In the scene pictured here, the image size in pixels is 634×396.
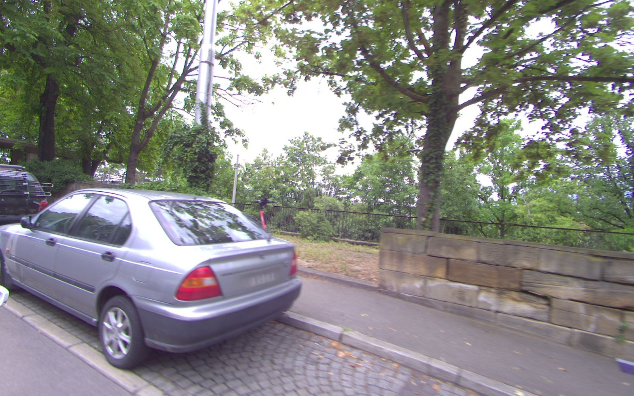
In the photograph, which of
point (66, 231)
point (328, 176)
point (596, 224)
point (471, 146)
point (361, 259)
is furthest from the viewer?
point (328, 176)

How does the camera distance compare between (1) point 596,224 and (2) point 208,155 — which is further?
(1) point 596,224

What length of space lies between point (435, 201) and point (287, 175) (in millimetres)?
28938

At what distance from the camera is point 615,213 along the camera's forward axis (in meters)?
21.0

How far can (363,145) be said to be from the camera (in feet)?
30.4

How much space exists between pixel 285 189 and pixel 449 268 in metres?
29.2

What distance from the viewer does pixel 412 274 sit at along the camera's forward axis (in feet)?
15.5

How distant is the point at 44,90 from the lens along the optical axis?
14.5 meters

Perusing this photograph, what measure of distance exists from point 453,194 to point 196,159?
25106mm

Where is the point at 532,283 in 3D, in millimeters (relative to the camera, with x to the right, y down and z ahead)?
(2613, 995, 3954)

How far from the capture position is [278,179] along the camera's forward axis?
34286 mm

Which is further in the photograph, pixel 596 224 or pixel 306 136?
pixel 306 136

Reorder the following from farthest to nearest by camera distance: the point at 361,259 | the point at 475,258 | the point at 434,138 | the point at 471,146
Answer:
the point at 471,146, the point at 361,259, the point at 434,138, the point at 475,258

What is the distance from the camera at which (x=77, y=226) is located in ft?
10.3

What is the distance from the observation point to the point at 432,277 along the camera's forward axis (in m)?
4.56

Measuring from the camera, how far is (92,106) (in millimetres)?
13428

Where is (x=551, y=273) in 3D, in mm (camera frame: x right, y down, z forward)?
(2780, 864, 3866)

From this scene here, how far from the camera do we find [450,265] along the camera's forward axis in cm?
453

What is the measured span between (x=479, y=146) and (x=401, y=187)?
18277mm

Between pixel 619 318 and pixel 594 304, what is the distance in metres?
0.23

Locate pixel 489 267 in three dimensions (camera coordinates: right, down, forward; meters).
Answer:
(2.22, 0.85, 4.19)

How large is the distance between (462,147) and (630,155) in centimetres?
1886
